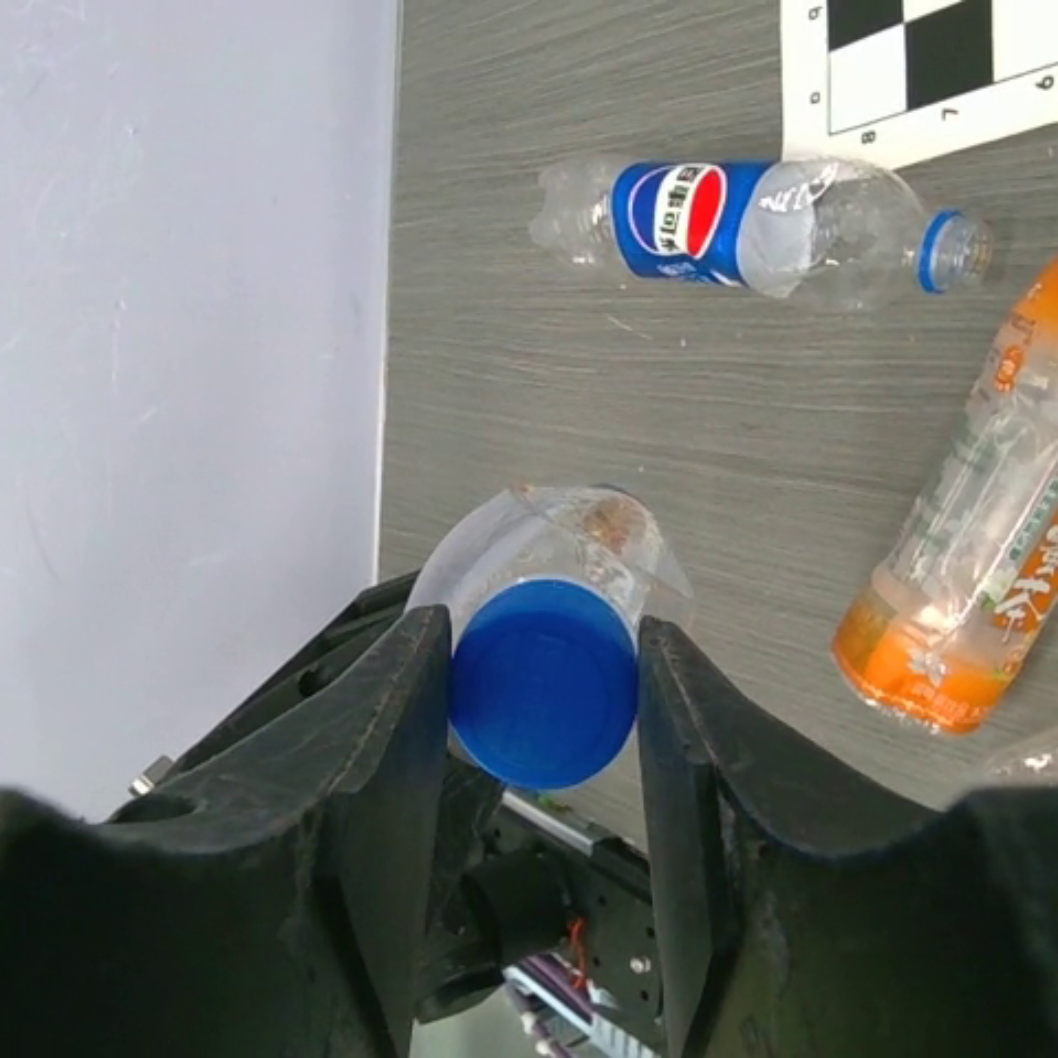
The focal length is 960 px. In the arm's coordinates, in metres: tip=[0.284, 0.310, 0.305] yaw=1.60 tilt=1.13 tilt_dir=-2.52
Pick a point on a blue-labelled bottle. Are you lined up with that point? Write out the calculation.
Blue-labelled bottle: at (532, 726)
Where the gripper would land, going straight down: (540, 639)
Offset right in the image ≈ 0.003 m
Offset up in the image ≈ -0.013 m
Image right, in the arm's axes = (cos(yaw), sin(yaw)) = (cos(1.60), sin(1.60)) = (-0.029, 1.000)
Image up, in the arm's axes = (-sin(yaw), cos(yaw)) = (-1.000, -0.029)
Move = offset right × image right + offset up × image up = 0.003 × (-0.029, 1.000) + (-0.013) × (-1.000, -0.029) = (0.013, 0.003) m
Target = tip + move = (0.284, 0.310) + (0.013, 0.003) = (0.297, 0.313) m
Distance to move = √(0.013² + 0.003²) = 0.013 m
Lined up (within 0.02 m)? 0.013 < 0.02, so yes
